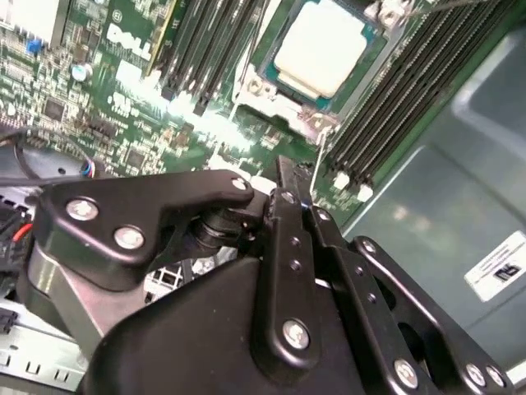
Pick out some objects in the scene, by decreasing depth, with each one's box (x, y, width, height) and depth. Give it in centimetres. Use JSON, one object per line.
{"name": "black memory slot", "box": [339, 12, 129, 157], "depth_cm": 21.6}
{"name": "black memory slot", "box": [347, 6, 135, 167], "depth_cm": 21.5}
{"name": "black memory slot", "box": [195, 0, 63, 114], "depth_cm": 20.1}
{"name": "black memory slot", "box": [365, 2, 150, 172], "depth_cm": 20.1}
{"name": "green circuit board", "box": [0, 0, 420, 224], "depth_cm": 19.7}
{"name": "black memory slot", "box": [161, 0, 54, 86], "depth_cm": 18.7}
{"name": "black memory slot", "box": [330, 12, 115, 150], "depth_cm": 18.7}
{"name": "black memory slot", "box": [175, 0, 58, 92], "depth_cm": 18.6}
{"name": "black memory slot", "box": [191, 0, 66, 95], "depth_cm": 18.2}
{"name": "black memory slot", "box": [177, 0, 63, 95], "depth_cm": 18.1}

